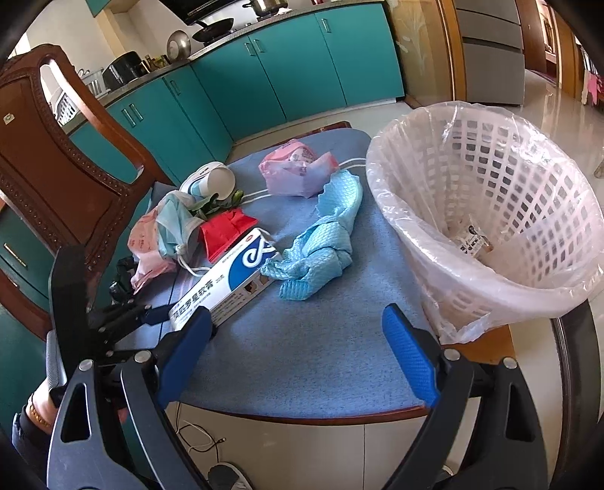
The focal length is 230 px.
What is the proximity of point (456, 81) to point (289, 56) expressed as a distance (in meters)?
0.965

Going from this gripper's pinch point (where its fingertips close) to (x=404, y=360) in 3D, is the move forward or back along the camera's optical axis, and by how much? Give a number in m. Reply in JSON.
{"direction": "back", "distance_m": 0.046}

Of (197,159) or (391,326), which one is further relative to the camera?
(197,159)

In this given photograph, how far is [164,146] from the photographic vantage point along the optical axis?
0.867 meters

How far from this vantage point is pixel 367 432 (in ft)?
1.303

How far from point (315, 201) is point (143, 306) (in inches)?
8.99

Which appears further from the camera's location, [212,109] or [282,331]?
[212,109]

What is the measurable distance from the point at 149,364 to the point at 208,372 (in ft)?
0.461

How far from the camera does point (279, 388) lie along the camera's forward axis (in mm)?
151

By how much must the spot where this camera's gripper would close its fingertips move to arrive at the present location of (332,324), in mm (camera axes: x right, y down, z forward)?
(25, 26, 43)

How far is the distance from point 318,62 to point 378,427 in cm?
170.9

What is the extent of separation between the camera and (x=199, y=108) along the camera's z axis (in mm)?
1150

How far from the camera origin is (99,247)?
0.885ft

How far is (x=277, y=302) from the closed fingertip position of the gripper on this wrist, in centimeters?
7.9

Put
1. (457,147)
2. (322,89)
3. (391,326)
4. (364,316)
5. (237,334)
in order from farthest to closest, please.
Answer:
(322,89), (457,147), (237,334), (364,316), (391,326)

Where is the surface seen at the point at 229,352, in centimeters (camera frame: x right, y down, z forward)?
(-6.3, 9.8, 18.7)

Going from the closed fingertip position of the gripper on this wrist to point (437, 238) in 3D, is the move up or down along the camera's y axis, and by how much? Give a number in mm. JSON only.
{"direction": "up", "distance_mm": 40}

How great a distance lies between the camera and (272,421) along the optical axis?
0.483ft

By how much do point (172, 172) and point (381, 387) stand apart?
1.104 metres

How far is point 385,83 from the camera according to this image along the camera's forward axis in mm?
1183

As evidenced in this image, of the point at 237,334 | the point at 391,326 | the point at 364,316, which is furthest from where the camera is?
the point at 237,334

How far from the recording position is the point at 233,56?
104.5 centimetres

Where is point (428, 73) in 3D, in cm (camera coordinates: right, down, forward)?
(65.8, -87.2, 80.4)

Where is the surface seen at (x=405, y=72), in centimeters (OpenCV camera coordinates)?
(68.2, -110.5, 107.3)

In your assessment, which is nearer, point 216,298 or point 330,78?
point 216,298

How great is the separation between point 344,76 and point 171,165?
1150 millimetres

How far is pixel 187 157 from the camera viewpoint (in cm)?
102.9
